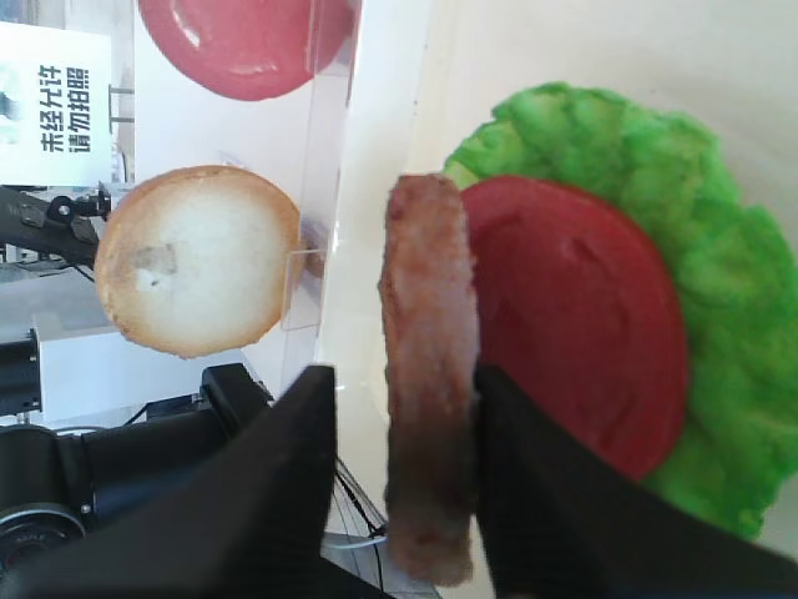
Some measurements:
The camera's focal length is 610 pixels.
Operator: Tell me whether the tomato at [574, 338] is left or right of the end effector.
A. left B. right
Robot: B
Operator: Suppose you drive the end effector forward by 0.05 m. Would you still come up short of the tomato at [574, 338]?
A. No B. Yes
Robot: A
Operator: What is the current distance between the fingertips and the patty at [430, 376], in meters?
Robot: 0.013 m
